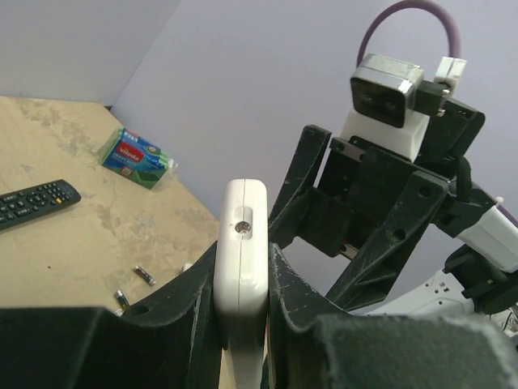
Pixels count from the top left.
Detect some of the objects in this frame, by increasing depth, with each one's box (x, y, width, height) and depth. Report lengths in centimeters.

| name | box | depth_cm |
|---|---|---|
| black remote control | [0, 180, 81, 51] | 43.0 |
| small battery | [134, 266, 22, 20] | 51.6 |
| blue green sponge pack | [100, 128, 74, 61] | 64.3 |

